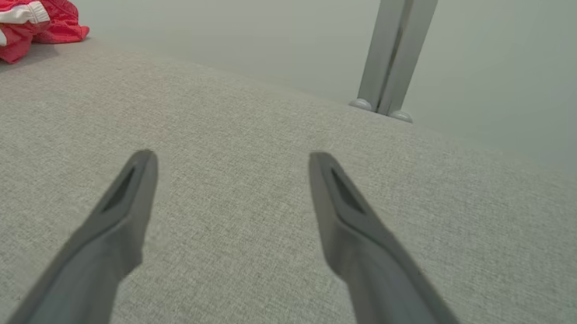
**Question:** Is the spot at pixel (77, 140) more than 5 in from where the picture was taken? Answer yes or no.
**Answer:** yes

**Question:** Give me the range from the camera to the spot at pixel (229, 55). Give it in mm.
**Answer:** 744 mm

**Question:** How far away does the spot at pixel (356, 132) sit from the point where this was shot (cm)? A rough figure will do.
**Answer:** 36 cm

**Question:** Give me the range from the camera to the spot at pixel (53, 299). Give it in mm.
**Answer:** 60 mm

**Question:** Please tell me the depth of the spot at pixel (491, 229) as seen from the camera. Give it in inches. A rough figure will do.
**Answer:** 11 in

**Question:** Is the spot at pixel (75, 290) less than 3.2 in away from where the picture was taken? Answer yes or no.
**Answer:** yes

